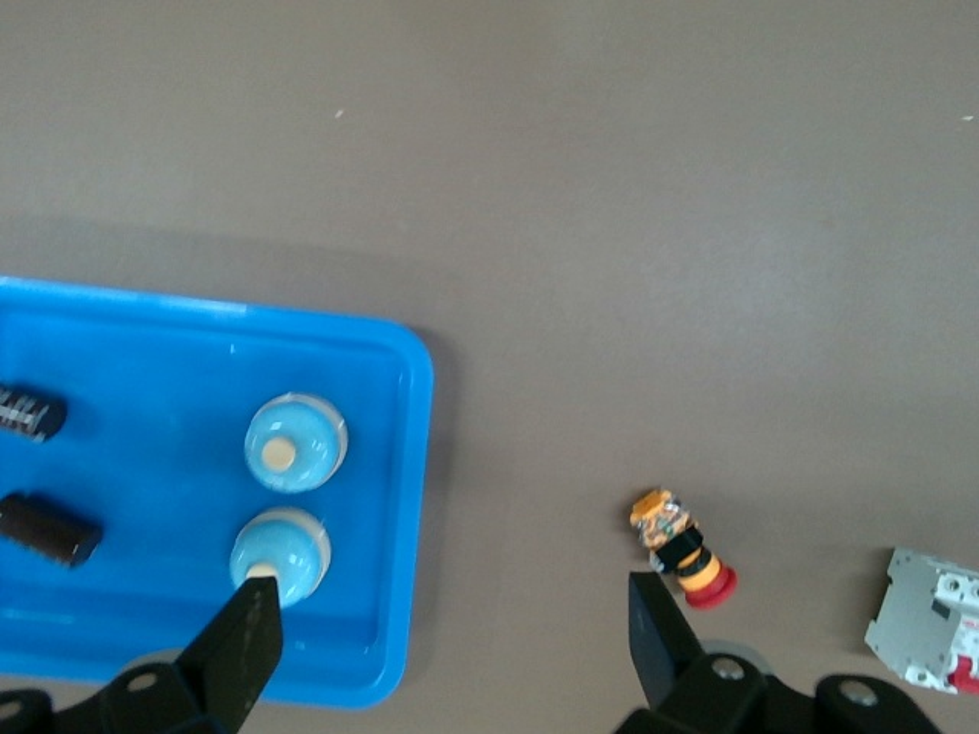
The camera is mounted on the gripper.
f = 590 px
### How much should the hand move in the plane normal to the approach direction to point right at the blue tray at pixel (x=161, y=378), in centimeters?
Left 21.1 centimetres, then up 2.6 centimetres

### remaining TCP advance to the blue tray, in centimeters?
24.0 centimetres

